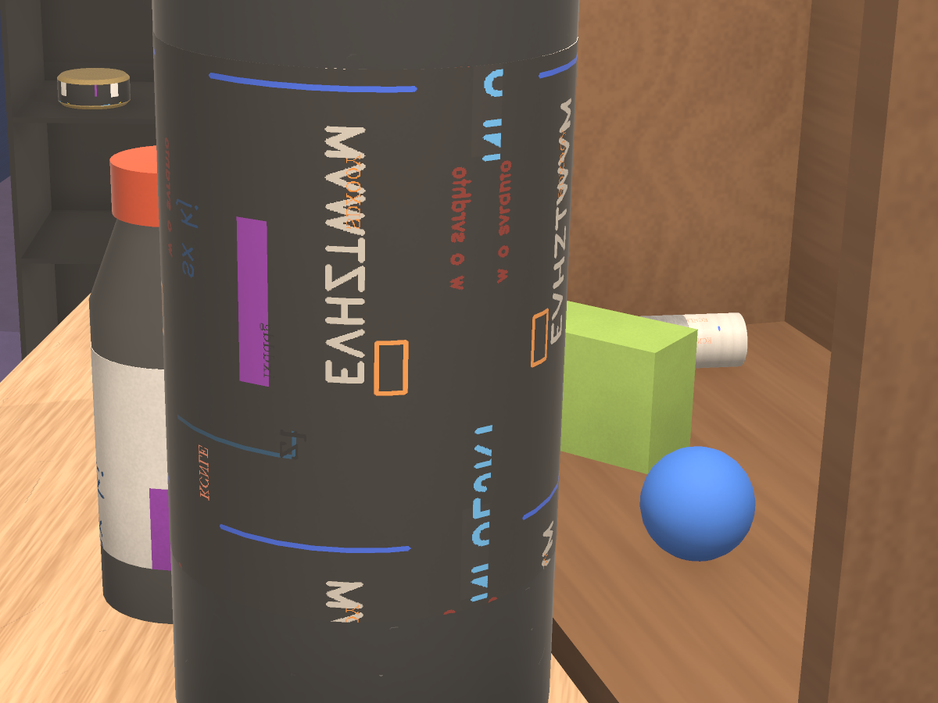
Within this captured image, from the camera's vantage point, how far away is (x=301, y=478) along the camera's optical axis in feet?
1.204

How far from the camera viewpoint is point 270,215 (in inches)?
13.80

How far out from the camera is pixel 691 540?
0.463m

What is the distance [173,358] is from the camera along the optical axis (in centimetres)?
38.2

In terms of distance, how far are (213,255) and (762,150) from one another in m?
0.325

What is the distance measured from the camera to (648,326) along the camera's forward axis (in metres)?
0.540

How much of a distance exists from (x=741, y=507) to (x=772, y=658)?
0.157 ft

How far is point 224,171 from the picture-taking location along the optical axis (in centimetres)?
35.3

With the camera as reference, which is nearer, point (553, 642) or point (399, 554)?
point (399, 554)

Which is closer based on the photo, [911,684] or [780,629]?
[911,684]

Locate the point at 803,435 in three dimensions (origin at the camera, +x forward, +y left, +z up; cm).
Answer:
(56.2, -10.3, -2.6)

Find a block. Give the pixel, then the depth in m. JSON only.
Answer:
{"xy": [626, 387], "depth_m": 0.526}

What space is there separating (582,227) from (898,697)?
332 mm

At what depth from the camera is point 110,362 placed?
0.440 m

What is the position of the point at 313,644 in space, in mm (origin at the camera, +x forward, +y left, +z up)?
(379, 32, -61)

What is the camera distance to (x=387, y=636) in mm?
378

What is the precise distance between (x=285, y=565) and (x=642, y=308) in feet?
0.976

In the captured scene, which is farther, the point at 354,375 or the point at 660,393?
the point at 660,393
